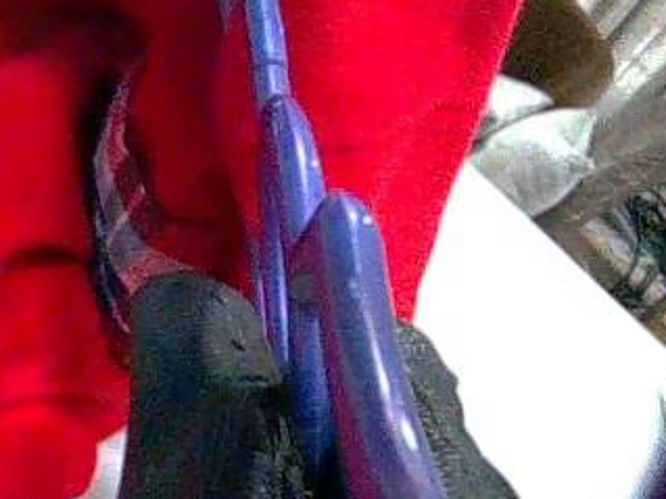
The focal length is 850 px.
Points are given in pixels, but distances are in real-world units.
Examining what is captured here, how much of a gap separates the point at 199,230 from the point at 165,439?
0.491 ft

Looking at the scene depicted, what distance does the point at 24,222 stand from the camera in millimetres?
212

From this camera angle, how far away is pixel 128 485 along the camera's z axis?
0.067 m

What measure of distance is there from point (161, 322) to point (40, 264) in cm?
14.6

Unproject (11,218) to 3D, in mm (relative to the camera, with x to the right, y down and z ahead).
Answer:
(-82, -8, 210)

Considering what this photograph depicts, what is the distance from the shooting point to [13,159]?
0.701ft

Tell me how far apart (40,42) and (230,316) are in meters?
0.186

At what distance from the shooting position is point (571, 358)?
0.490 metres

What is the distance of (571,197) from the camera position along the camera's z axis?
1.285 metres

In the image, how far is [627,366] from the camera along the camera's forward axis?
1.747 feet

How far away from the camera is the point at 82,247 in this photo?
0.744ft

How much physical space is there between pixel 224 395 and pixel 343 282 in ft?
0.048

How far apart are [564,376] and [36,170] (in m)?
0.332

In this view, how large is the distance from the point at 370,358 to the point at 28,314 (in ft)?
0.530

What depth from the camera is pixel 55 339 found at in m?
0.215

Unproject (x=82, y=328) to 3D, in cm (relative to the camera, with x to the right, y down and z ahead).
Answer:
(-6.8, 2.2, 22.3)

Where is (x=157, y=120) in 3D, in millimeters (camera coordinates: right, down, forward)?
(-45, -33, 214)

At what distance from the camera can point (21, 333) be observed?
0.207 meters
